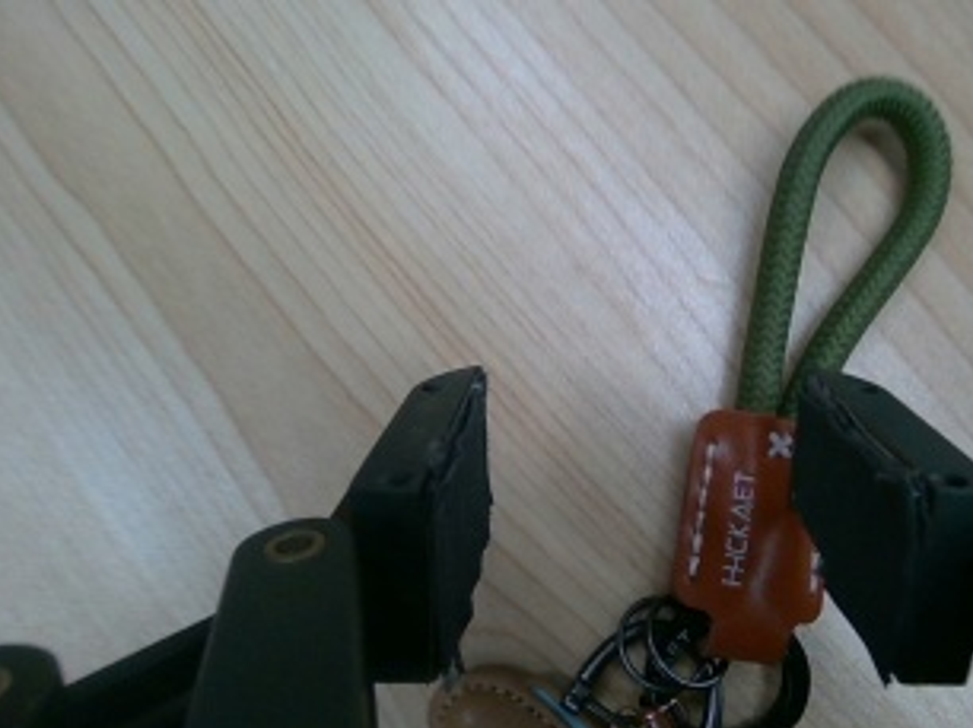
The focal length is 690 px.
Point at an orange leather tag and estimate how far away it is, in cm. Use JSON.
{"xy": [739, 538], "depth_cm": 11.0}
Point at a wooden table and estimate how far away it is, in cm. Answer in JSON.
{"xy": [198, 240], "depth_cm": 12.9}
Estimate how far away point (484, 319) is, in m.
0.127
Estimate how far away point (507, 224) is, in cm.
13.0
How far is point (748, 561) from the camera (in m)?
0.109
